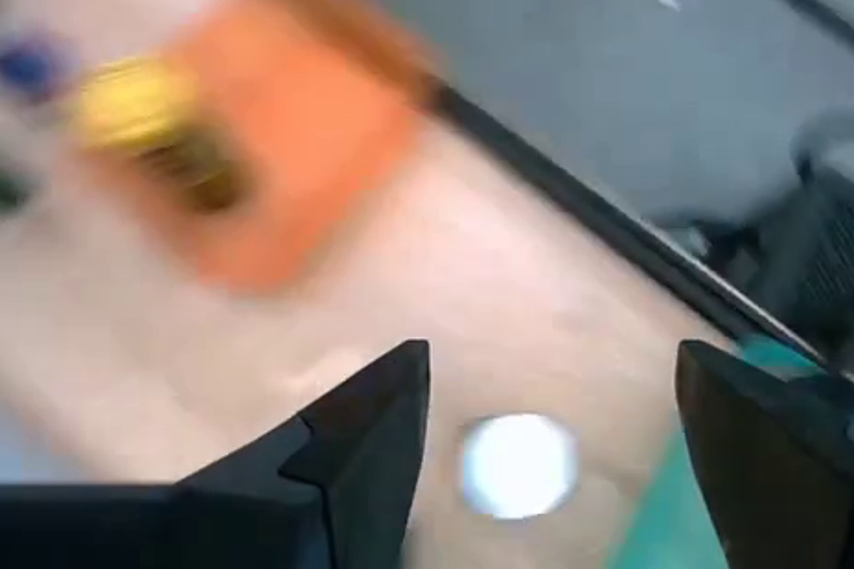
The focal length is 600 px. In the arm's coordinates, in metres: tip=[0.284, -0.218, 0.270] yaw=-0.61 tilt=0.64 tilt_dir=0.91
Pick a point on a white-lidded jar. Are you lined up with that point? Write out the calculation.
White-lidded jar: pixel (518, 464)
Where the gripper would land if it went straight down: (495, 411)
Offset right in the image ≈ 0.005 m
Offset up in the image ≈ -0.027 m
Image right, in the arm's axes = (cos(yaw), sin(yaw)) = (cos(-0.61), sin(-0.61)) = (0.820, -0.573)
Image up, in the arm's axes = (-sin(yaw), cos(yaw)) = (0.573, 0.820)
Move = offset right × image right + offset up × image up = 0.005 × (0.820, -0.573) + (-0.027) × (0.573, 0.820) = (-0.011, -0.025) m
New position = tip + move = (0.284, -0.218) + (-0.011, -0.025) = (0.273, -0.243) m
Distance to move = √((-0.011)² + (-0.025)²) = 0.027 m
Lined up (within 0.02 m)? 0.027 ≥ 0.02, so no
